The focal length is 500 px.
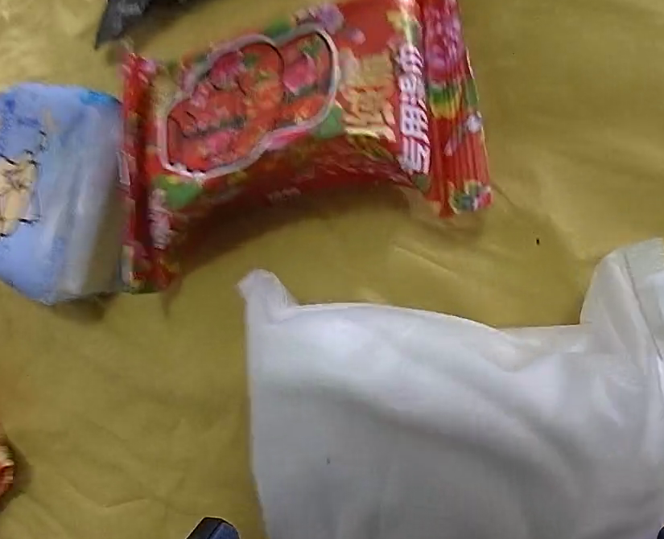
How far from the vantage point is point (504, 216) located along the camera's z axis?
152mm

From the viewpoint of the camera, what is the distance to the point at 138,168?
6.98 inches

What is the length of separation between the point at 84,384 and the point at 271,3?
18.3 centimetres

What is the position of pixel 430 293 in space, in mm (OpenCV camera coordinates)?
(31, 7, 155)

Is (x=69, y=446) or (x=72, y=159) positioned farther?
(x=69, y=446)

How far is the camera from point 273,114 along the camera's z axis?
16.3cm

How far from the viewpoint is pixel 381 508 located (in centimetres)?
10.8

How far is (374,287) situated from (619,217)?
83mm

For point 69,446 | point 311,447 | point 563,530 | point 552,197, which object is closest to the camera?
point 563,530

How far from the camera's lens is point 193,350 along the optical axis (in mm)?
185

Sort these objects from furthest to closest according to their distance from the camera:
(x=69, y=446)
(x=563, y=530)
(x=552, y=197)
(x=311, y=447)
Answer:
(x=69, y=446) → (x=552, y=197) → (x=311, y=447) → (x=563, y=530)

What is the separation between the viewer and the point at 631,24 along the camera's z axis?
0.144 m

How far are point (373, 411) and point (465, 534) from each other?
0.122 ft

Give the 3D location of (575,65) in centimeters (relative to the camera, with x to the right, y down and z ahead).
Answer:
(7.9, -7.7, 15.0)

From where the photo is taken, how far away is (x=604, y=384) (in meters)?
0.101

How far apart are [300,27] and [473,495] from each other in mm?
163

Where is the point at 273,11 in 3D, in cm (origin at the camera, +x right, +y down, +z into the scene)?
(-3.1, -11.3, 19.6)

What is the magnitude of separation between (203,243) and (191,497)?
3.89 inches

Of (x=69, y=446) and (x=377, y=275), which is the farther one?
(x=69, y=446)

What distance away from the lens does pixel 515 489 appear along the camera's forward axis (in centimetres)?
9.8

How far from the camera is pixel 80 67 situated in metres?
0.222

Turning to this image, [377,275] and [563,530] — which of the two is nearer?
[563,530]

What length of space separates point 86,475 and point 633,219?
0.247 meters
